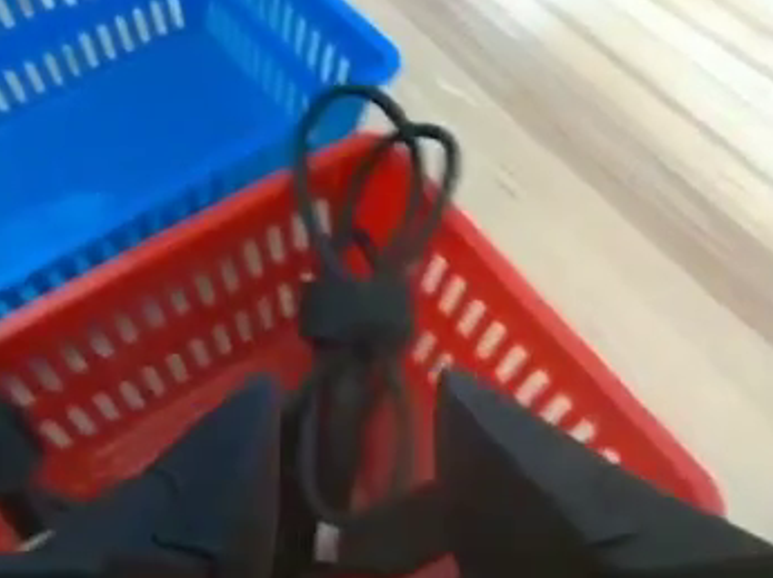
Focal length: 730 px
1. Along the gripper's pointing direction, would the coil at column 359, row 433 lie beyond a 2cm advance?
yes
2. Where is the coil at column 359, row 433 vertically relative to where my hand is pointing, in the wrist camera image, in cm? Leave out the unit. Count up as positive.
-2.6
